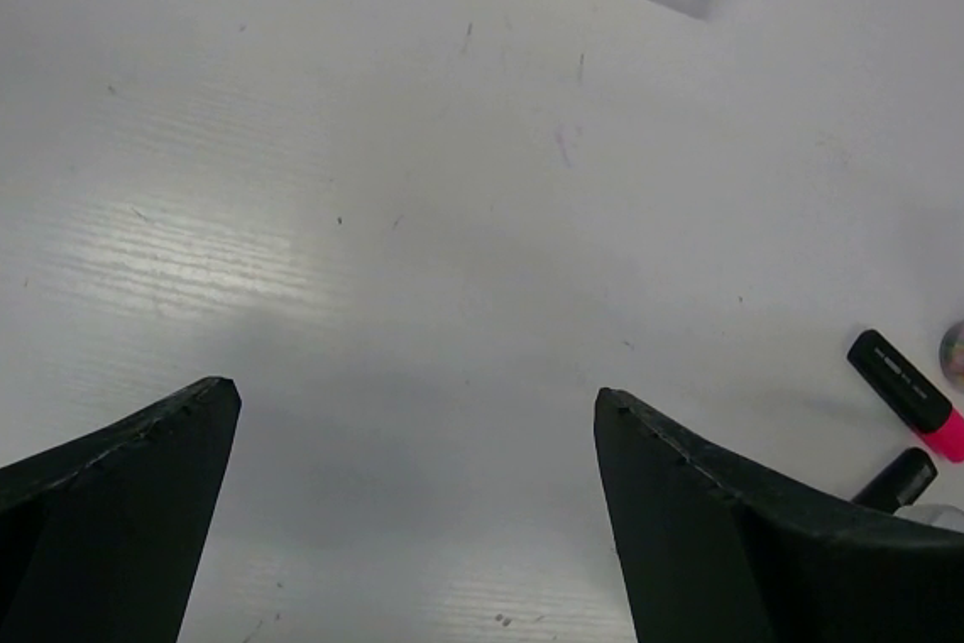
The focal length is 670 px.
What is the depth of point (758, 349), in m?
0.39
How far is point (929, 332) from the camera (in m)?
0.42
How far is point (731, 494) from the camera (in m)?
0.09
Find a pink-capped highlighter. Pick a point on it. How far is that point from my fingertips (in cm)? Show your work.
Where the fingertips would meet: pixel (410, 398), depth ≈ 14.9 cm
Pink-capped highlighter: pixel (924, 410), depth ≈ 40.2 cm
Ahead = object depth - fingertip depth = 40.2 - 14.9 = 25.3 cm
Right of the fingertips ≈ 30.4 cm
Down from the fingertips ≈ 3.6 cm
Distance = √(ahead² + right² + down²) = √(25.3² + 30.4² + 3.6²) = 39.7 cm
